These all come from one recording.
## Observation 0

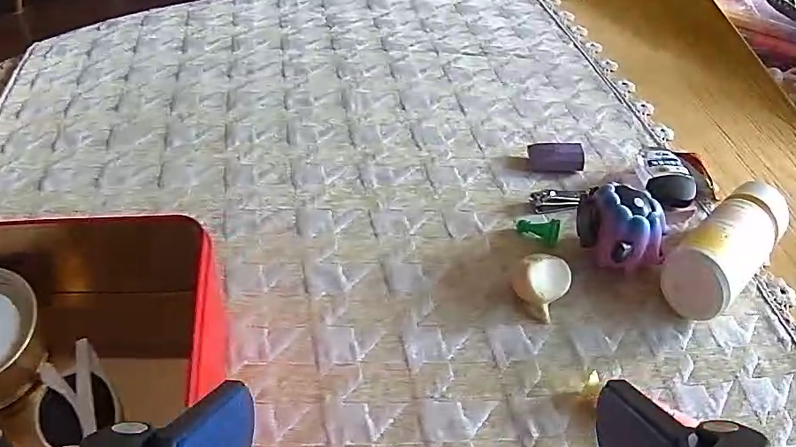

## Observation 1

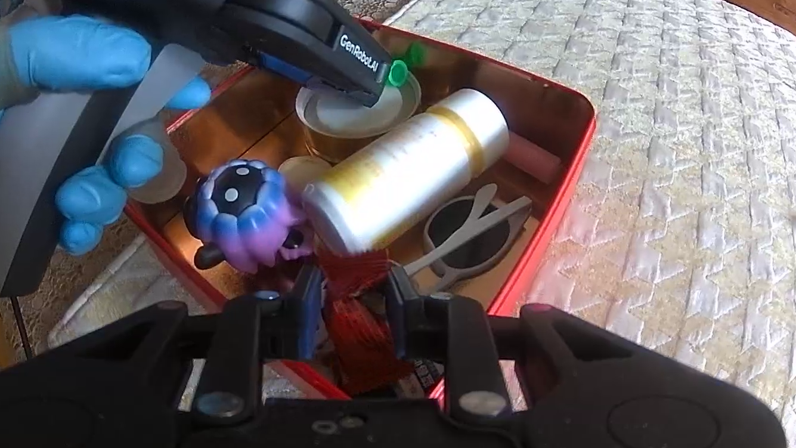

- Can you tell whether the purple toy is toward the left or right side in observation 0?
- Right
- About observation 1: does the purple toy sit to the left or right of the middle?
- Left
